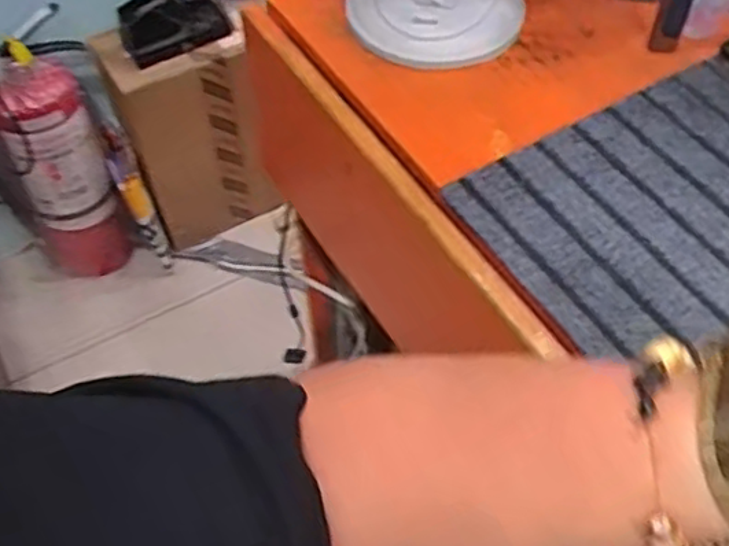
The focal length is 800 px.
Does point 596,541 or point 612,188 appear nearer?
point 596,541

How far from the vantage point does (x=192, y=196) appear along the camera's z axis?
1.539 m

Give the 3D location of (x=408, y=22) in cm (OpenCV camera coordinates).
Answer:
(3.7, -21.1, 67.8)

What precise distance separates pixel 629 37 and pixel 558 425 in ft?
1.747

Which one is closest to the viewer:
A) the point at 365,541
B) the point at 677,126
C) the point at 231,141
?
the point at 365,541

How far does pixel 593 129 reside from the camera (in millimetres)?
618

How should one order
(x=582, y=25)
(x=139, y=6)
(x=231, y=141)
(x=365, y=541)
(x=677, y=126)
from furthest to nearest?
1. (x=231, y=141)
2. (x=139, y=6)
3. (x=582, y=25)
4. (x=677, y=126)
5. (x=365, y=541)

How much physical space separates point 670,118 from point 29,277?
1348 mm

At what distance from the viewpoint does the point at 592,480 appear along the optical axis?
0.267 m

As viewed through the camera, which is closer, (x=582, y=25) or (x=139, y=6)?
(x=582, y=25)

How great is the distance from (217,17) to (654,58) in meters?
0.896

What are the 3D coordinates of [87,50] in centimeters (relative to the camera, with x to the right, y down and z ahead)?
(-46.8, -37.7, 137.3)

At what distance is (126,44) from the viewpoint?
1369mm

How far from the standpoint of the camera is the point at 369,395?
329 mm

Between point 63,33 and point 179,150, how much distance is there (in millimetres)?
266

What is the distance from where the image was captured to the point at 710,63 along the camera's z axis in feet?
2.191

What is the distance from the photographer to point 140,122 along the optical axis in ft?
4.579

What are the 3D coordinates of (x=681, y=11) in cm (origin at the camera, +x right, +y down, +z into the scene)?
(26.0, -21.5, 65.8)

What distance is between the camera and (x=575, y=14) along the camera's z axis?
71.6 cm

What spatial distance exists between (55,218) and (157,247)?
0.610 feet

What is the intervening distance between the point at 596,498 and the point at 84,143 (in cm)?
127.8

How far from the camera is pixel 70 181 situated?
1.383 m

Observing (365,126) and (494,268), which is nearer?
(494,268)
